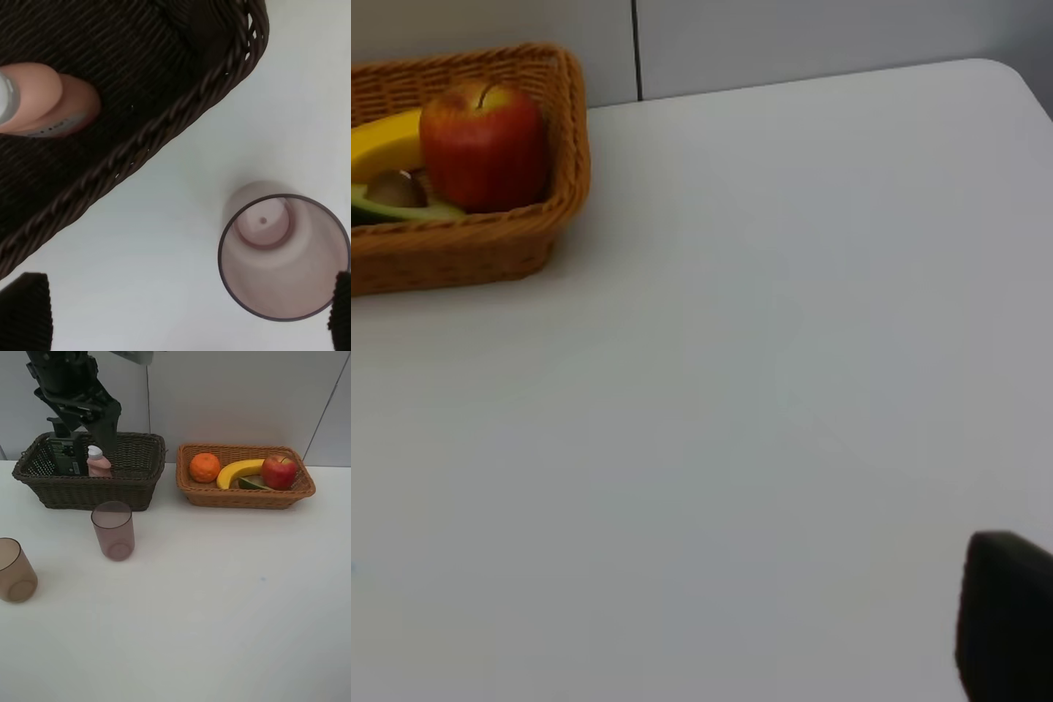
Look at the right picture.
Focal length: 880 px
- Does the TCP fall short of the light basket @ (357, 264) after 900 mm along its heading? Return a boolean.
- False
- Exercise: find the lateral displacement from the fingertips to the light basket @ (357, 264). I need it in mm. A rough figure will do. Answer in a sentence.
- The left/right gap between the gripper fingers and the light basket @ (357, 264) measures 136 mm left.
